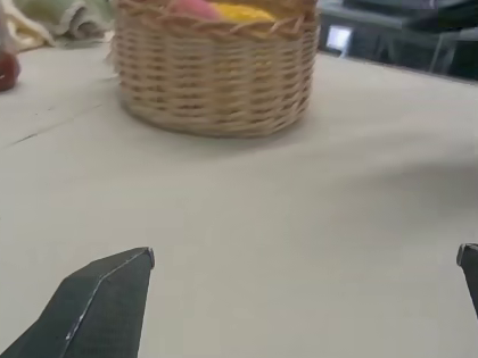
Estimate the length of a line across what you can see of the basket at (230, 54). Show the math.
True size: about 18.4 cm
Edge pixels: (115, 35), (312, 69)
Size in pixels = sqrt((312 - 115)^2 + (69 - 35)^2) = 200 px
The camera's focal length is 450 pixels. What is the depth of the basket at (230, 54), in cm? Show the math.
Depth = focal length * true size / size in pixels = 450 * 18.4 / 200 = 41.4 cm
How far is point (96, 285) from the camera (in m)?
0.073
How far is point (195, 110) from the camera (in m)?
0.400
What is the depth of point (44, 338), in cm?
6.4
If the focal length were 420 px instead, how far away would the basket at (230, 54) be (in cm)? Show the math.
Depth = focal length * true size / size in pixels = 420 * 18.4 / 200 = 38.6 cm
